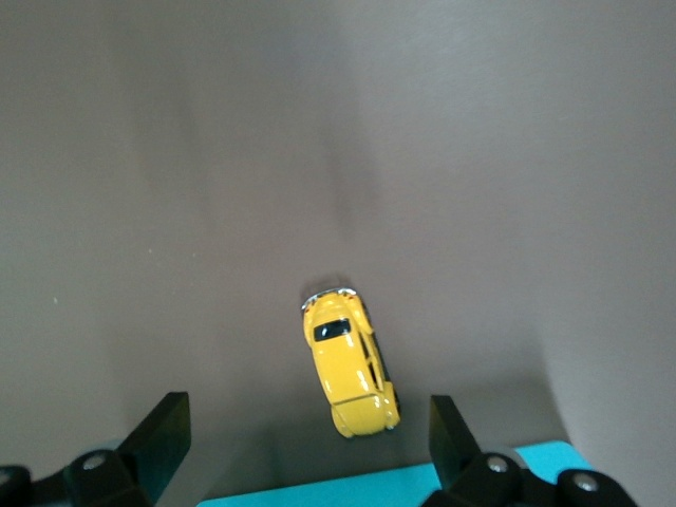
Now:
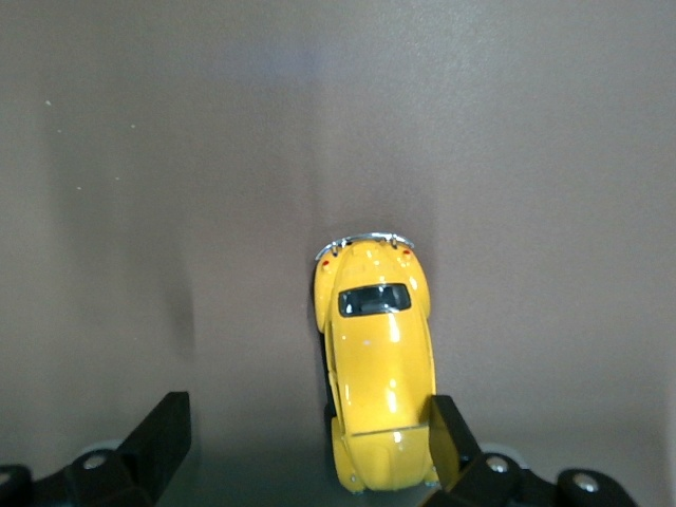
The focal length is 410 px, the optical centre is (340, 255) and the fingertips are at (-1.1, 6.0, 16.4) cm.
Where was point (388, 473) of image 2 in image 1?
[362, 424]
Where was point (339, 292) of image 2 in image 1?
[313, 327]
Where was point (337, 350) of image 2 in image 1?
[317, 360]
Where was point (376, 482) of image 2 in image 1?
[358, 430]
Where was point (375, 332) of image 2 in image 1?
[336, 347]
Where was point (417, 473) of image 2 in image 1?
[380, 422]
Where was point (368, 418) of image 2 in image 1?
[341, 394]
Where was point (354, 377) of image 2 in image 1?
[328, 372]
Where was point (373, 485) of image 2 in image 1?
[357, 432]
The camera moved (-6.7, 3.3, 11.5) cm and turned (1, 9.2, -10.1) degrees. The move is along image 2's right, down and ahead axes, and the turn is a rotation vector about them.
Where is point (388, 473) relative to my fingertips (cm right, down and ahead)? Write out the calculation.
Same point in image 1: (362, 424)
Lens distortion: small
Corrected for the turn = (362, 424) rotated by (-1, -9.2, 10.1) degrees = (265, 430)
Parallax in x = 265 - 388 = -123 px
Pixels from centre = 265 - 340 = -75 px
Depth = (focal length * move right - pixels from centre * move ahead) / parallax = (410 * (-6.7) - (-75) * 11.5) / (-123) = (-2747 - (-862.5)) / (-123) = -1884.5 / (-123) = 15.3 cm
Right of the camera = (x - centre x) * depth / focal length = (388 - 340) * 15.3 / 410 = 1.8 cm
Down from the camera = (y - centre y) * depth / focal length = (473 - 255) * 15.3 / 410 = 8.1 cm
Offset = (right, down, depth) - fingertips = (1.8, 8.1, 15.3) - (-1.1, 6.0, 16.4) = (2.9, 2.1, -1.1) cm
Between the fingers? no
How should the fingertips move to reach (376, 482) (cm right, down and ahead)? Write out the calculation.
Same point in image 1: (358, 430)
Lens distortion: small
Corrected for the turn = (358, 430) rotated by (-1, -9.2, 10.1) degrees = (260, 435)
Parallax in x = 260 - 376 = -116 px
Pixels from centre = 260 - 340 = -80 px
Depth = (focal length * move right - pixels from centre * move ahead) / parallax = (410 * (-6.7) - (-80) * 11.5) / (-116) = (-2747 - (-920)) / (-116) = -1827 / (-116) = 15.8 cm
Right of the camera = (x - centre x) * depth / focal length = (376 - 340) * 15.8 / 410 = 1.4 cm
Down from the camera = (y - centre y) * depth / focal length = (482 - 255) * 15.8 / 410 = 8.7 cm
Offset = (right, down, depth) - fingertips = (1.4, 8.7, 15.8) - (-1.1, 6.0, 16.4) = (2.5, 2.7, -0.6) cm
Between the fingers? no
